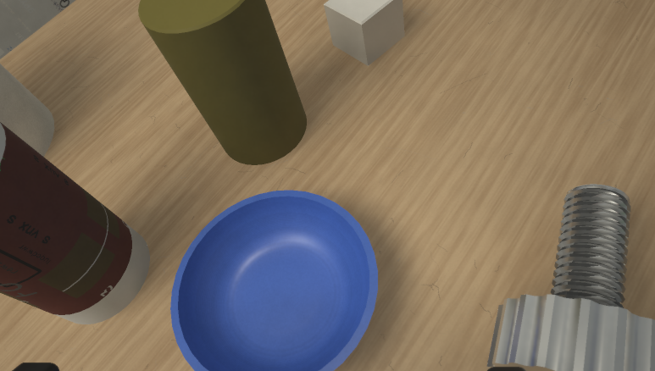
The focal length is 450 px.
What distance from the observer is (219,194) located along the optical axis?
21.9cm

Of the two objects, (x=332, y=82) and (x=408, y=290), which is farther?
(x=332, y=82)

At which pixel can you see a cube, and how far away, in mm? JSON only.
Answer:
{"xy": [365, 21], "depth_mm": 223}

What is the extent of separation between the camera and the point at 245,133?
202 mm

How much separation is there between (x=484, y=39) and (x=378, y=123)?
0.076 metres

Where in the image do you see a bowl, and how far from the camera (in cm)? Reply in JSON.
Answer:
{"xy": [274, 294], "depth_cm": 18.1}

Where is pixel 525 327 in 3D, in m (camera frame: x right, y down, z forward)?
(0.055, 0.039, 0.124)

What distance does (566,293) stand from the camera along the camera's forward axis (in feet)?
0.445

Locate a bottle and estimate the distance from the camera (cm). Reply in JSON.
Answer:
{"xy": [41, 229], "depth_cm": 14.8}

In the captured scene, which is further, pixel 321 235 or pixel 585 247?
pixel 321 235

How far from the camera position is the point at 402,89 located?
9.14 inches

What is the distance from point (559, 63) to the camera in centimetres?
22.1

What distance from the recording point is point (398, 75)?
238mm

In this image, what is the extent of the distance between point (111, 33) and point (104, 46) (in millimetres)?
13

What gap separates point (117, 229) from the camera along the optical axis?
0.187 m

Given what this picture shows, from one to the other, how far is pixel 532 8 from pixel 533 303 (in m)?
0.184

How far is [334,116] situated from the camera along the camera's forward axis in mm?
231

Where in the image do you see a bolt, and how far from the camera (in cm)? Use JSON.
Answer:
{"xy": [586, 329], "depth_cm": 11.3}

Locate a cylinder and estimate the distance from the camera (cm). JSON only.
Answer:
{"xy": [230, 67], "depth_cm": 17.1}

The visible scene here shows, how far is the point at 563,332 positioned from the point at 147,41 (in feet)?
0.957

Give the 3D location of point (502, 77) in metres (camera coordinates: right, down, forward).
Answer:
(0.087, -0.054, 0.223)

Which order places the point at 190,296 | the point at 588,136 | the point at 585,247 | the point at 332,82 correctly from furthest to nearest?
the point at 332,82 → the point at 588,136 → the point at 190,296 → the point at 585,247
